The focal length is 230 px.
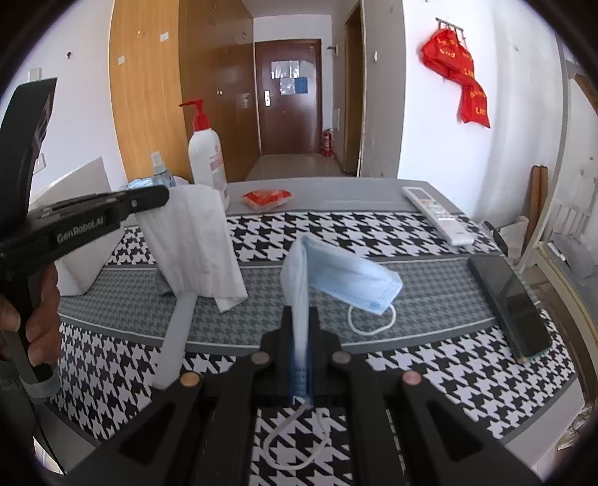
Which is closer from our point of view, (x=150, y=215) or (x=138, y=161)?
(x=150, y=215)

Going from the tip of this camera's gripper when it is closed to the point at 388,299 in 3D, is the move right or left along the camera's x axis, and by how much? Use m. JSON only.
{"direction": "right", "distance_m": 0.060}

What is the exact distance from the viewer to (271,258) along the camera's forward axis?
27.5cm

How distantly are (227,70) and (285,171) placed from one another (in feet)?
4.97

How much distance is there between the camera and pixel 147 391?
137mm

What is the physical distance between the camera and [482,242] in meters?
0.29

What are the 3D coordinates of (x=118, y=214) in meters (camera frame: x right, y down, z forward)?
(-0.106, -0.023, 0.102)

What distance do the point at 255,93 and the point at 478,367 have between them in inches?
154.63

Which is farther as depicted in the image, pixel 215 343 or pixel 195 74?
pixel 195 74

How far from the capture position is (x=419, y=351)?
167 millimetres

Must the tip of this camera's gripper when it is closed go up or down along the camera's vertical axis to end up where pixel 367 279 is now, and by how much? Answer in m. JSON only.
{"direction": "up", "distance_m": 0.021}

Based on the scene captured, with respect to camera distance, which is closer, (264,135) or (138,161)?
(138,161)

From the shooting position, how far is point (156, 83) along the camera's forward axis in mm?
898

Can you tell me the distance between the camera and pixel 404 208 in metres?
0.37

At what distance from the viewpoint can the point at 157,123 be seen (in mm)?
1068

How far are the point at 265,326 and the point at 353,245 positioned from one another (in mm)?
157

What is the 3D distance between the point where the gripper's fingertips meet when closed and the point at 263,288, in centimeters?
11.5

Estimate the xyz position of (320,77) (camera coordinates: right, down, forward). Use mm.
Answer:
(333, -2763, 2780)

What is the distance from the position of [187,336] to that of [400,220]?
33.5cm

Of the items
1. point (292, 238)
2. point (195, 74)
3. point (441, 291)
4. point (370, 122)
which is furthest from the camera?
point (370, 122)

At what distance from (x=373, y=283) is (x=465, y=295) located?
164mm

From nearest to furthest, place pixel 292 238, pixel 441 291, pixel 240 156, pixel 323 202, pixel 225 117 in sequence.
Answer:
pixel 441 291 → pixel 292 238 → pixel 323 202 → pixel 225 117 → pixel 240 156

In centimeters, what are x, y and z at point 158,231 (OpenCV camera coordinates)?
(-12.9, -2.1, 18.0)

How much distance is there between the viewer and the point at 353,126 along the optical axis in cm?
235.0

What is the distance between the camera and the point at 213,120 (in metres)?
1.54

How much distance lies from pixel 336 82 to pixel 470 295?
133.93 inches

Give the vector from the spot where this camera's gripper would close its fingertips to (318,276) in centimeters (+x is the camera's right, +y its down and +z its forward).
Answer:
(1.1, -2.2, 1.7)
